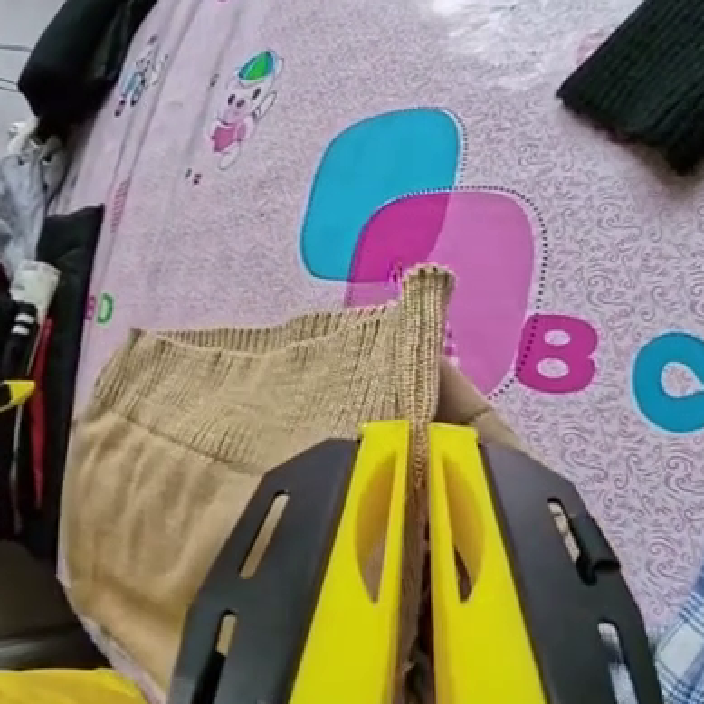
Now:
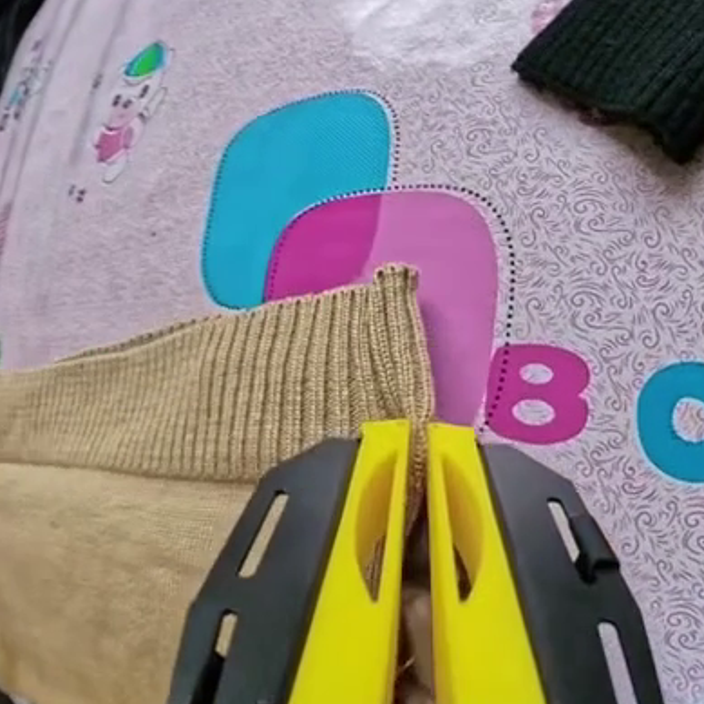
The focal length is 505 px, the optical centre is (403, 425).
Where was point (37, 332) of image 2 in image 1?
[149, 293]
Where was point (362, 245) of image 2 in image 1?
[432, 233]
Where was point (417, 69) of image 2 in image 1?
[484, 92]
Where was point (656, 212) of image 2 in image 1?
[660, 213]
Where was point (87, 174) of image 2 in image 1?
[203, 161]
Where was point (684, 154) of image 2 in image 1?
[685, 167]
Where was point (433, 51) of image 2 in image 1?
[497, 77]
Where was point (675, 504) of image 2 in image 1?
[660, 448]
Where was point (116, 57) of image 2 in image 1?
[231, 59]
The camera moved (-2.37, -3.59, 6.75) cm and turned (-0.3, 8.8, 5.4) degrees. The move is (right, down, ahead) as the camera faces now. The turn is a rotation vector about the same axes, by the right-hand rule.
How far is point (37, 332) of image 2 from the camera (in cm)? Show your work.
Match in image 1: (149, 293)
Lens distortion: too large to triangulate
Depth ≈ 50.8 cm
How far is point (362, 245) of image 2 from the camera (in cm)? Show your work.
Match in image 1: (432, 233)
Lens distortion: too large to triangulate
Depth ≈ 29.2 cm
